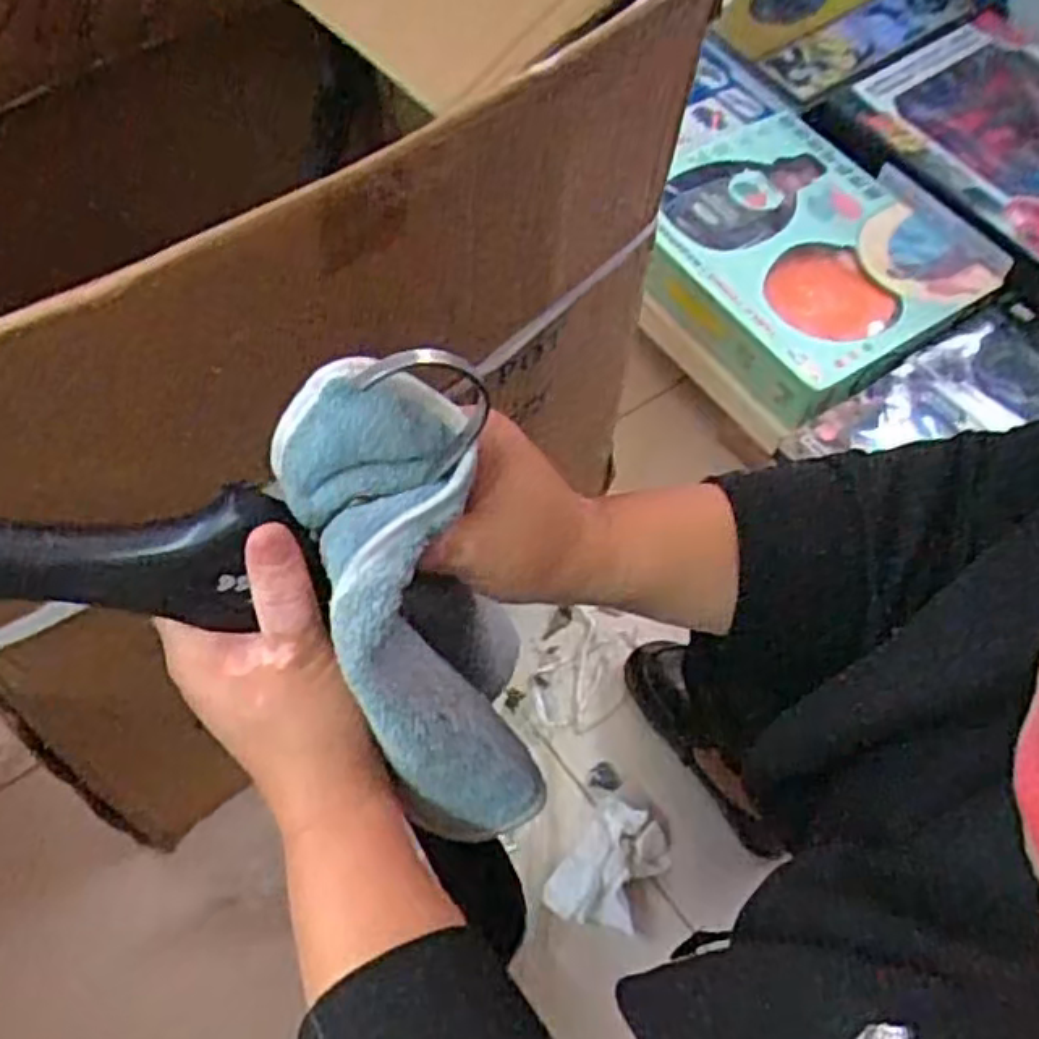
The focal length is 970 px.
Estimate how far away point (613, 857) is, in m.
0.860
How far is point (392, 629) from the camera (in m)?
0.362
